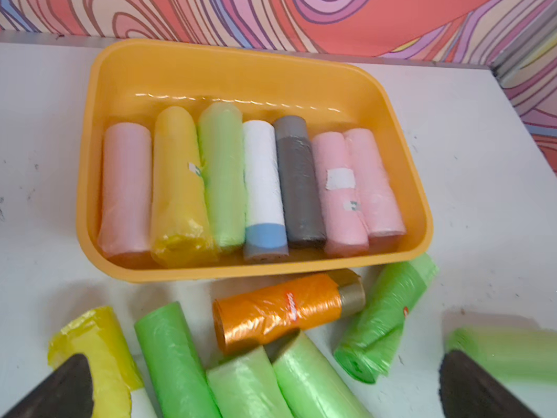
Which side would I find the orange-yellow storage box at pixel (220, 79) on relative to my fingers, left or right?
left
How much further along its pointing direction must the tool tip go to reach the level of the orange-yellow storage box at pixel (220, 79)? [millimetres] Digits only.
374
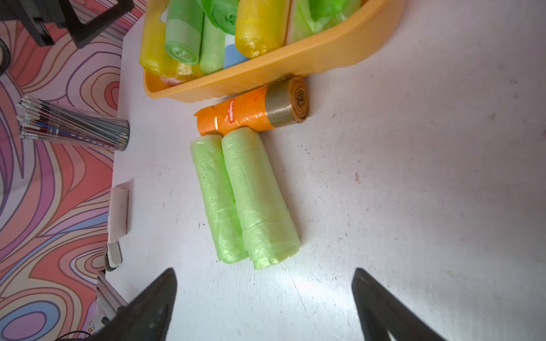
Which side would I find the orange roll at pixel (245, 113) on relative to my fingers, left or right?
left
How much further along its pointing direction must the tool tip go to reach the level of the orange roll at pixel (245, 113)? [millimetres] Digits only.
157
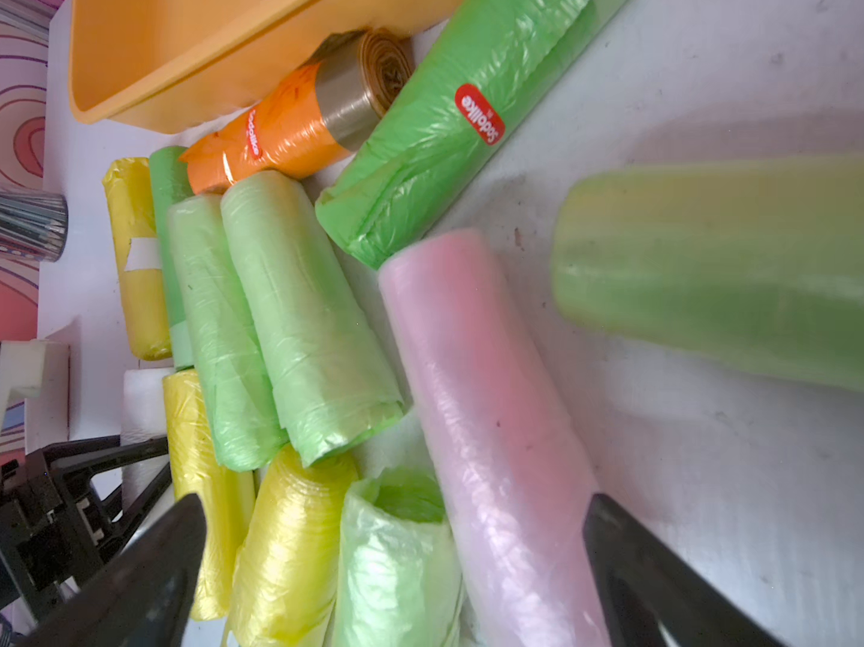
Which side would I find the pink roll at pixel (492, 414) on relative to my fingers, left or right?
right
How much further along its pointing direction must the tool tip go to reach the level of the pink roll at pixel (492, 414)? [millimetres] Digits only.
37
